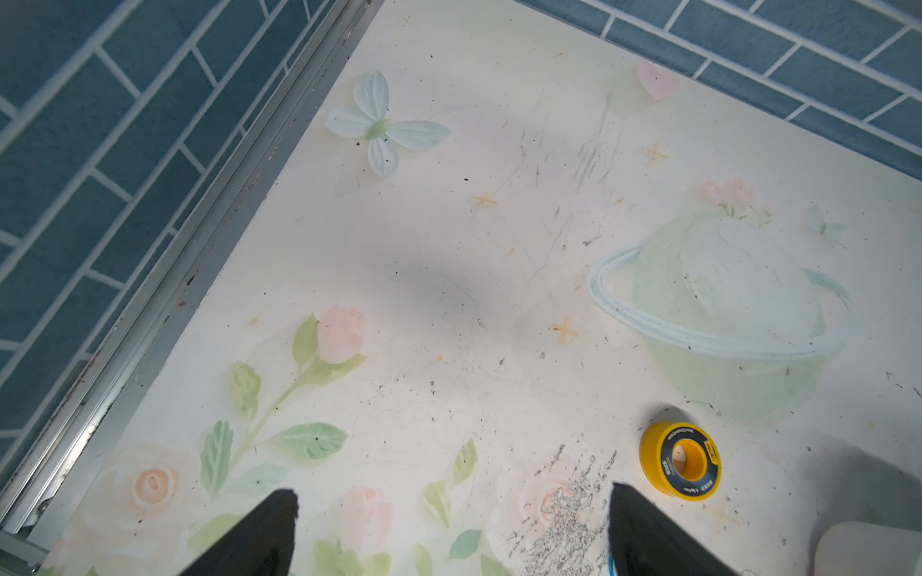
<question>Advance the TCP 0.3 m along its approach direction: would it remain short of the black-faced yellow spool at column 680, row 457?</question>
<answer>No.</answer>
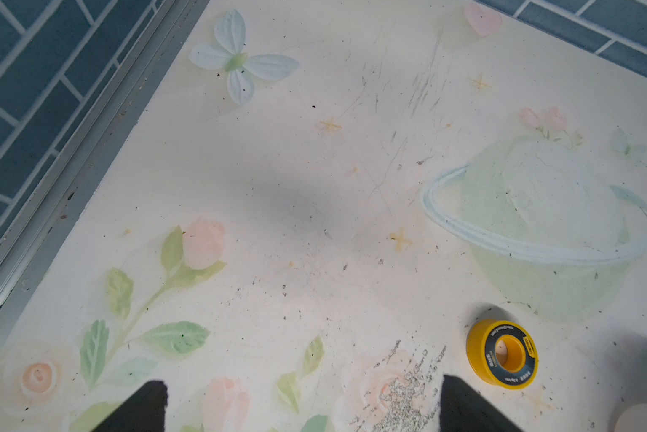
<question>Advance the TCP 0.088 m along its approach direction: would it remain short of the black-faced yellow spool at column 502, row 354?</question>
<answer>Yes.</answer>
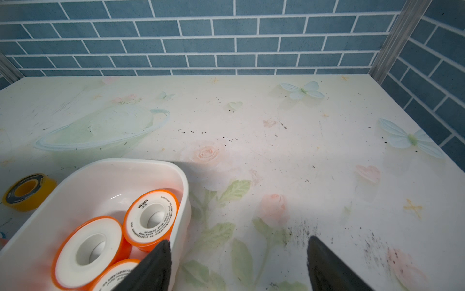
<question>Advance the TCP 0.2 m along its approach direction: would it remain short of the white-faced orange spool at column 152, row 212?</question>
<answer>No.</answer>
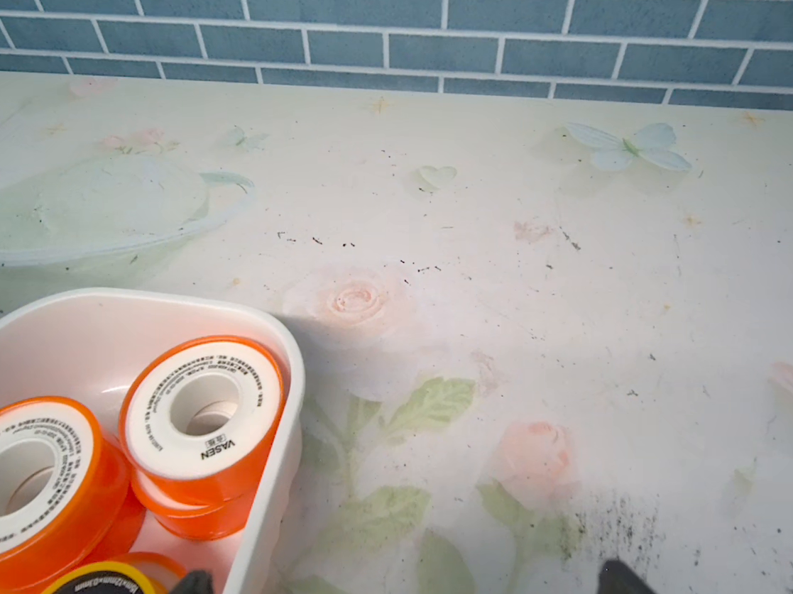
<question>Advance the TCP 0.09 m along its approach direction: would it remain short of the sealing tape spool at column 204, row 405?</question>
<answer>Yes.</answer>
